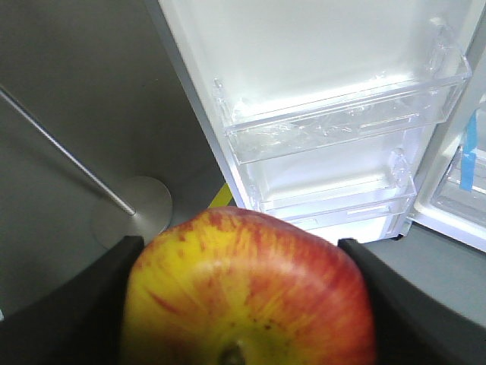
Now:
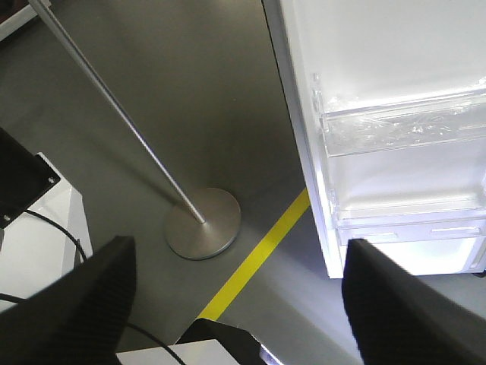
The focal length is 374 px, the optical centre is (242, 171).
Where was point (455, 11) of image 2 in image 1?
[349, 14]
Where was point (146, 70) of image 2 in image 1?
[55, 48]
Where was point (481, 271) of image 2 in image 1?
[396, 235]
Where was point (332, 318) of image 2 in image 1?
hidden
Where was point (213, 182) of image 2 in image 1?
[141, 169]
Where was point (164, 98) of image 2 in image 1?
[78, 79]
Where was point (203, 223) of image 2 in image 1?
[133, 214]
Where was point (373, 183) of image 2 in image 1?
[291, 173]
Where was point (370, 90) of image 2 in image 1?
[275, 92]
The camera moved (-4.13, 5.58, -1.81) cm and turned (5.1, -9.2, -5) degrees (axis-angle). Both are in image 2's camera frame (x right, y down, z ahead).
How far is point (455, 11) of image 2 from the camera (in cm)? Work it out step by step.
Match in image 1: (349, 14)
Lens distortion: small
Without the rotation = (349, 14) rotated by (-5.1, 9.2, 5) degrees = (426, 56)
Shift in y = 56 − 11 = 45 px
Pixels from centre = 56 − 171 = -115 px
Depth = (focal length × move down − pixels from centre × move ahead) / shift = (374 × 5.58 − (-115) × (-1.81)) / 45 = (2086.92 − 208.15) / 45 = 1878.77 / 45 = 41.8 cm
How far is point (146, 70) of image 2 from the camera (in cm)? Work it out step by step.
Match in image 1: (55, 48)
Lens distortion: small
Without the rotation = (55, 48) rotated by (-5.1, 9.2, 5) degrees = (137, 78)
Shift in x = 137 − 146 = -9 px, too small to triangulate
Depth by eye ≈ 214.4 cm
